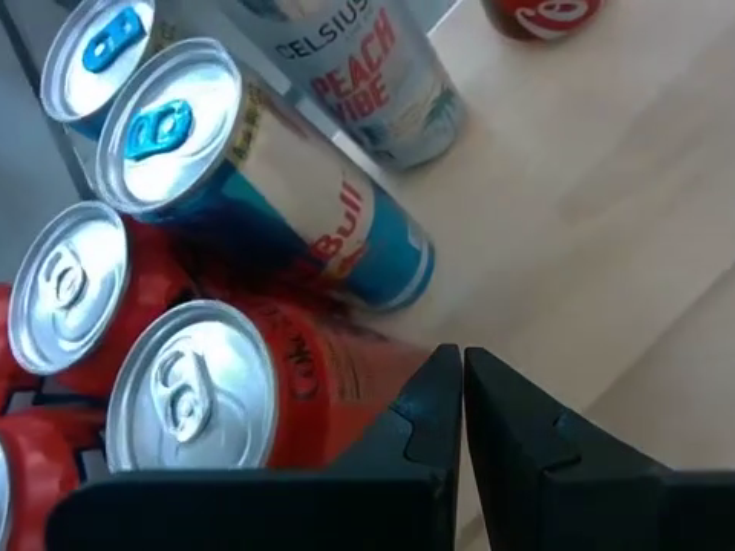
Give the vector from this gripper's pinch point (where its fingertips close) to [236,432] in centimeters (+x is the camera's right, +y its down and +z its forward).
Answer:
(-5.0, 1.5, 0.7)

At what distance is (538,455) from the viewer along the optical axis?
5.9 centimetres

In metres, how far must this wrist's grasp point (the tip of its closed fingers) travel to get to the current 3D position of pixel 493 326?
0.11

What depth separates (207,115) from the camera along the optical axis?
13.3cm

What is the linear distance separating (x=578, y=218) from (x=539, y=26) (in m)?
0.09

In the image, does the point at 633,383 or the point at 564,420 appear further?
the point at 633,383

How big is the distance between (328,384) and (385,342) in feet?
0.21

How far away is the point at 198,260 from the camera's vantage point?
166 millimetres

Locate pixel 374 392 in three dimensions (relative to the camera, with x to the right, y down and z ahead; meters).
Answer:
(0.002, 0.034, 0.144)

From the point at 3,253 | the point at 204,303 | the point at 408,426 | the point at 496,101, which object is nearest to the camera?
the point at 408,426

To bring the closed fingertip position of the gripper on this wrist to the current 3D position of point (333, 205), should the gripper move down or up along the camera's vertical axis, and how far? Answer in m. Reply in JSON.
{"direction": "up", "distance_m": 0.042}

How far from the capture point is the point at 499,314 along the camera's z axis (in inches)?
8.49

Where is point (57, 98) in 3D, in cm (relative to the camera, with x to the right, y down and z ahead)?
(-9.9, -5.7, 16.9)

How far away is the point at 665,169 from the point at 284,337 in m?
0.17

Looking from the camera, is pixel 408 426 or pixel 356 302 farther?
pixel 356 302

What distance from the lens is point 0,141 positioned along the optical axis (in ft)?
7.95

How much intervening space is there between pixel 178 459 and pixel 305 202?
77 millimetres

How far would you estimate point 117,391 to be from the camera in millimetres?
135

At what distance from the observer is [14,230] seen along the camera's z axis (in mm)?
2180

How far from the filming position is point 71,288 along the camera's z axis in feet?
0.52

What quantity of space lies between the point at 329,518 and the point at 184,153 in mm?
117

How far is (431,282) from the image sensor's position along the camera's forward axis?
0.23 metres

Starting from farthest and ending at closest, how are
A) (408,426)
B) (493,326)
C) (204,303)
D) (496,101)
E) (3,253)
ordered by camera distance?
(3,253) > (496,101) > (493,326) > (204,303) > (408,426)

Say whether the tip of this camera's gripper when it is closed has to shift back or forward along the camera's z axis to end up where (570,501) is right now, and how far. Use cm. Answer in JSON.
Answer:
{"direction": "back", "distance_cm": 5.9}

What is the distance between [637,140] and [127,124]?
195 millimetres

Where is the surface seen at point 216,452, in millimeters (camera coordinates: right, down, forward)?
(-34, 40, 116)

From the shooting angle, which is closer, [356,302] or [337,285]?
[337,285]
